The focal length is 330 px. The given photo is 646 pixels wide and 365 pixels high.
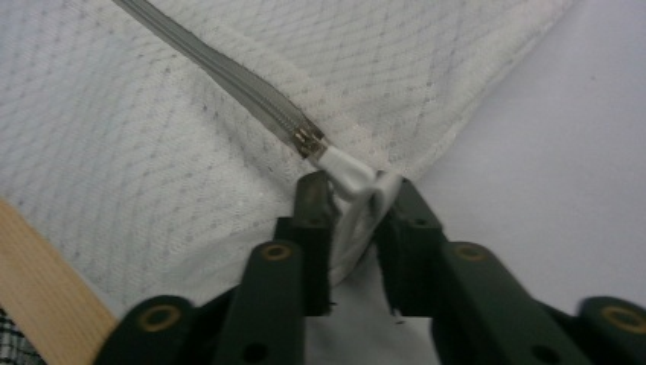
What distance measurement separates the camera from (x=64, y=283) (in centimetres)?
12.3

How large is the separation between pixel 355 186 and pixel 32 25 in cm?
14.2

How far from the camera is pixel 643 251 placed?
0.374 feet

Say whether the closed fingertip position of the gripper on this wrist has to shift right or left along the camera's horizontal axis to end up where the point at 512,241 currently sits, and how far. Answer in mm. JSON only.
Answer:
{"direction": "right", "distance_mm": 58}

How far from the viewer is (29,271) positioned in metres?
0.124

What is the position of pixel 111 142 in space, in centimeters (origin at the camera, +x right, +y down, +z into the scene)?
(-7.3, -1.4, 11.5)

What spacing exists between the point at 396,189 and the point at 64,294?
127 mm

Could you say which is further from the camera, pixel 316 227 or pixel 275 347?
pixel 316 227

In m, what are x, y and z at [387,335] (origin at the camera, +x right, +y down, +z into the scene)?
(0.022, 0.052, 0.112)

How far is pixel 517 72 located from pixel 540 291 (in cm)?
8.5

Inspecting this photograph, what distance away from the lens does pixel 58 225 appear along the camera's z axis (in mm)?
107

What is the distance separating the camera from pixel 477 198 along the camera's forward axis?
0.396 ft

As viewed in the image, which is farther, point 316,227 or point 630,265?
point 630,265

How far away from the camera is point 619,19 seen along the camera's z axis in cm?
14.0

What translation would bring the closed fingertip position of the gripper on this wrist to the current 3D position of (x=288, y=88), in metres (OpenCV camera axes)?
(-0.020, -0.039, 0.001)

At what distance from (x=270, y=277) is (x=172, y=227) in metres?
0.052

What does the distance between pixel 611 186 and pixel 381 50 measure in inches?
3.85

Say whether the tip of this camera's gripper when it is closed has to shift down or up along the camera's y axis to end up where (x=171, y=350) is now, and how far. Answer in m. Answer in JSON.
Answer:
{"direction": "down", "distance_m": 0.020}

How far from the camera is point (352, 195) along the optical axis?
3.68 inches

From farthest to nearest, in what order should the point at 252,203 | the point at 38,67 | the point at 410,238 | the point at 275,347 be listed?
the point at 38,67, the point at 252,203, the point at 410,238, the point at 275,347

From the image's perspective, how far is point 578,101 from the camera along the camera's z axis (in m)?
0.130

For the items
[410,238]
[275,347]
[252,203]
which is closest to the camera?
[275,347]

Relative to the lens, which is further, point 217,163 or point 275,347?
point 217,163

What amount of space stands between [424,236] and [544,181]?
0.079 meters

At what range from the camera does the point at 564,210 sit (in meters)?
0.119

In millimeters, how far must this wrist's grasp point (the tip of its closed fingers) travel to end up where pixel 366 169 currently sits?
20

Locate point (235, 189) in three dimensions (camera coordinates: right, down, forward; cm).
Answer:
(-2.8, 0.2, 10.5)
